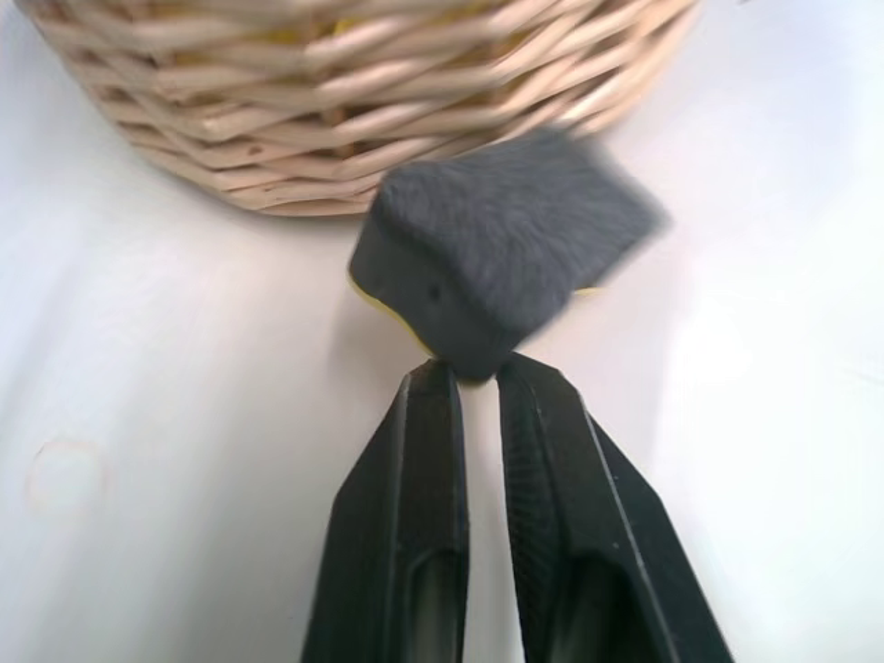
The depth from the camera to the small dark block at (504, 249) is 8.4 cm.
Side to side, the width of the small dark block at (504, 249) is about 3.4 cm.
